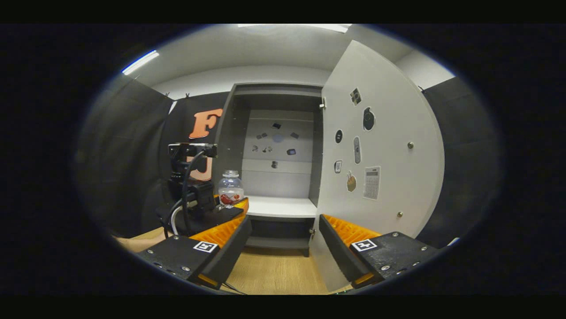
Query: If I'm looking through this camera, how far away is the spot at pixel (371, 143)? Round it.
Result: 0.19 m.
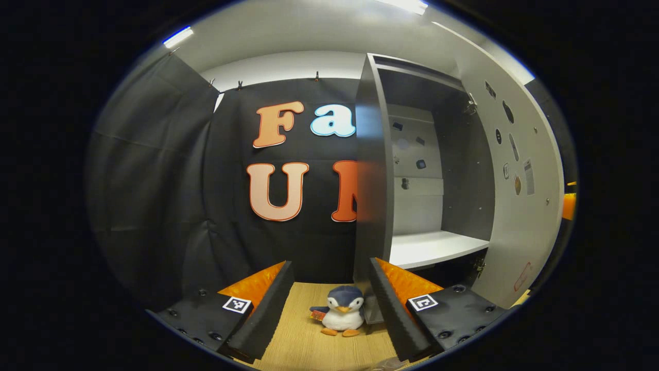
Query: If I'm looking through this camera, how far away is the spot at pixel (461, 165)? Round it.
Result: 0.45 m.
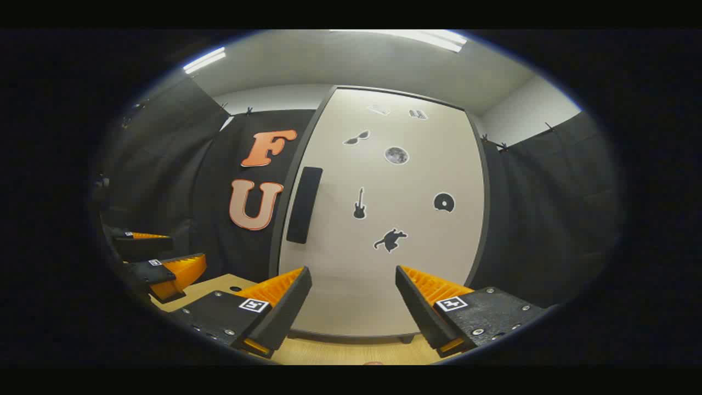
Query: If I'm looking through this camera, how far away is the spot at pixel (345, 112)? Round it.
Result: 0.35 m.
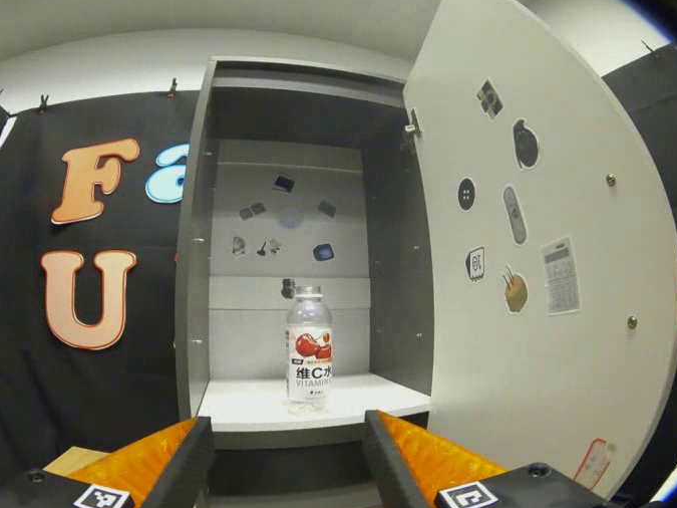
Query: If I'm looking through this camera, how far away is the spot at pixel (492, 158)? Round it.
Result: 0.34 m.
